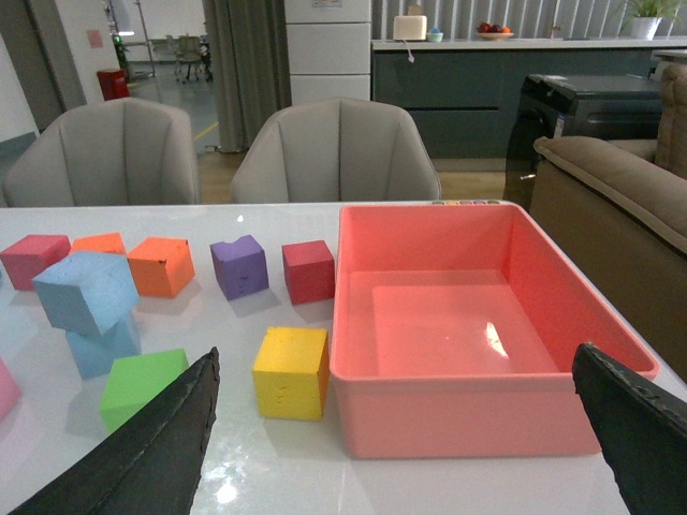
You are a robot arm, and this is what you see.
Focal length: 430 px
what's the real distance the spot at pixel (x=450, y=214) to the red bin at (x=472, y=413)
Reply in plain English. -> The distance of the spot at pixel (x=450, y=214) from the red bin at (x=472, y=413) is about 32 cm.
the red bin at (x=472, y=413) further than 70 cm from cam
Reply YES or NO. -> NO
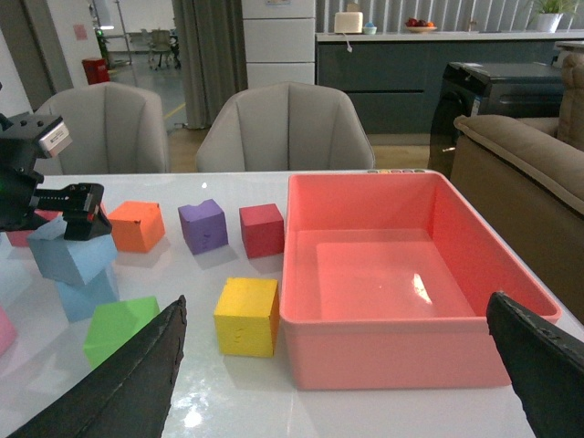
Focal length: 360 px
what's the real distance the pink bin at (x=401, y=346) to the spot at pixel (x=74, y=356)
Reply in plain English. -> The distance of the pink bin at (x=401, y=346) from the spot at pixel (x=74, y=356) is about 36 cm.
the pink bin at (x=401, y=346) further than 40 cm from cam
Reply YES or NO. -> NO
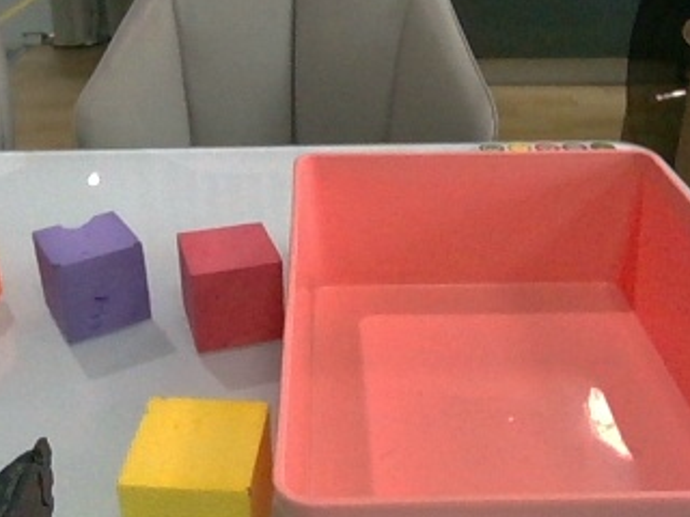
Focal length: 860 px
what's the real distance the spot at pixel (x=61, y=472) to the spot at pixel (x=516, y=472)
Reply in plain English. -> The distance of the spot at pixel (x=61, y=472) from the spot at pixel (x=516, y=472) is about 25 cm.
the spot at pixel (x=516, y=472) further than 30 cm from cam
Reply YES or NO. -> YES
